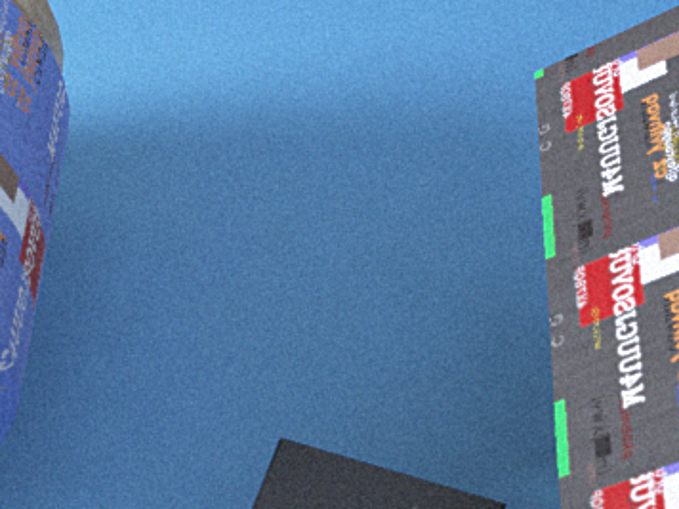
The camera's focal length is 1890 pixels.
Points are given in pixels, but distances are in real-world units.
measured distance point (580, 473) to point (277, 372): 114 millimetres
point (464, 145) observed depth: 483 millimetres
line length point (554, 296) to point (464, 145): 130 millimetres
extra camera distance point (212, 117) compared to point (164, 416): 67 millimetres
